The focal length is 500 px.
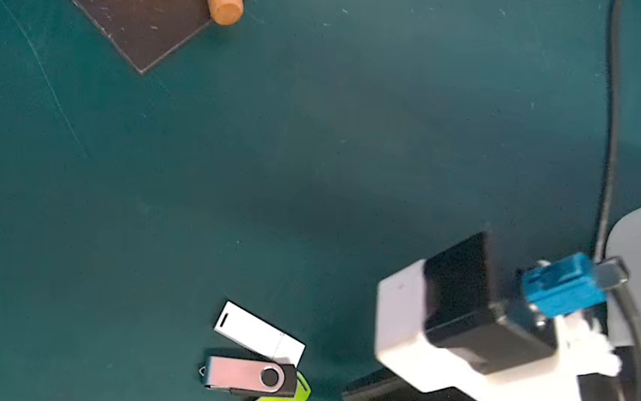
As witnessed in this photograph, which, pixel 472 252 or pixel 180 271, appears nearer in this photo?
pixel 472 252

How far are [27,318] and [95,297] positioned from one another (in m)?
0.04

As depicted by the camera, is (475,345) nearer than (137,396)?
Yes

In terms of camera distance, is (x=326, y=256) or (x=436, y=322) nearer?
(x=436, y=322)

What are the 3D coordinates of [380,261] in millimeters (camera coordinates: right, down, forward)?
(38, 41, 344)

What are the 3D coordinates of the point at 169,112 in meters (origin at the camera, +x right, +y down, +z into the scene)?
(-0.100, -0.053, 0.322)

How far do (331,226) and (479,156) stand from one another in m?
0.13

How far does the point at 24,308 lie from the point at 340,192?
0.21 meters

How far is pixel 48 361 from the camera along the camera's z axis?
0.841 feet

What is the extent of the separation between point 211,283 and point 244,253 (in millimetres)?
28

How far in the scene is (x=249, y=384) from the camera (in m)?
0.28

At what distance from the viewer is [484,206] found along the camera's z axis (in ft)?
1.27

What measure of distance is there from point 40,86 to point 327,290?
8.56 inches

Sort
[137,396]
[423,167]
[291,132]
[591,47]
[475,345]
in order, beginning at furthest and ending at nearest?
[591,47] > [423,167] > [291,132] > [137,396] > [475,345]

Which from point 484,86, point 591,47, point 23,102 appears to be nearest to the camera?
point 23,102

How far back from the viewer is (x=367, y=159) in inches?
14.32

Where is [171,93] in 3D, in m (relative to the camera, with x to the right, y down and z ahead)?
(-0.100, -0.065, 0.326)

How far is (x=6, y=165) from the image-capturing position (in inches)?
10.93

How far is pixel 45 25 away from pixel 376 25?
235 mm

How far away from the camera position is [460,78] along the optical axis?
0.41 meters

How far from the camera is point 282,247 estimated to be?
323mm

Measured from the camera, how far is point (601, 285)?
14.7 centimetres

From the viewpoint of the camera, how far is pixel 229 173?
324mm
